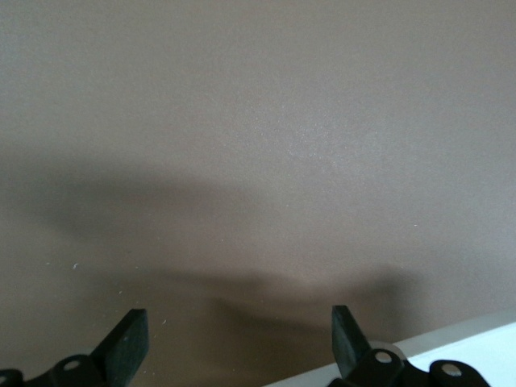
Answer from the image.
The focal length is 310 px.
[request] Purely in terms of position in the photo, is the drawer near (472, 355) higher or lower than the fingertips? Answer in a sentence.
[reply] In the photo, the drawer near (472, 355) appears lower than the fingertips.
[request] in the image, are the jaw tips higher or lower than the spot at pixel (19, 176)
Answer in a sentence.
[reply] The jaw tips are lower in the image.
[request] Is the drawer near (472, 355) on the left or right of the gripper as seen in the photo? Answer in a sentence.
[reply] The answer is right.
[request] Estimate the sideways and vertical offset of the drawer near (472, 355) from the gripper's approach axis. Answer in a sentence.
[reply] It's 144 mm right and 40 mm down.
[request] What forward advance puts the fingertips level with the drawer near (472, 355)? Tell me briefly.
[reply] Approx. 28 mm.
